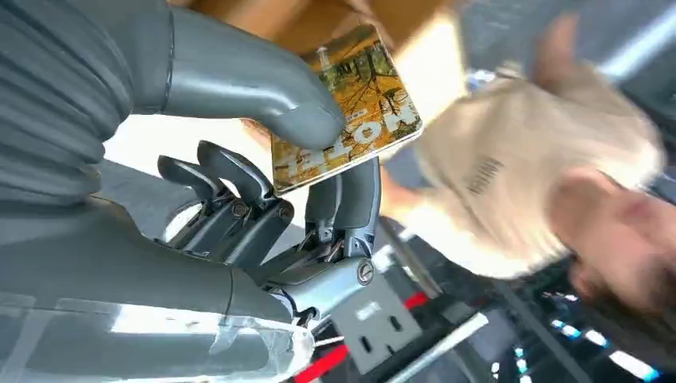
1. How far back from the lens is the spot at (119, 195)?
52.6in
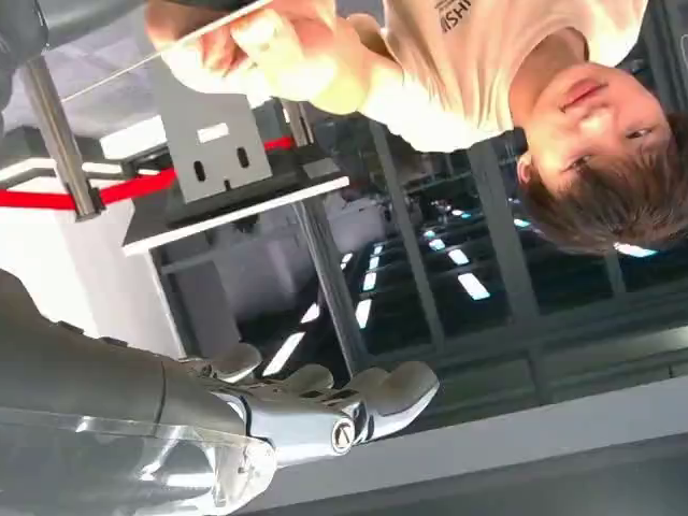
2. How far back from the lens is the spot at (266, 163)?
38.1in
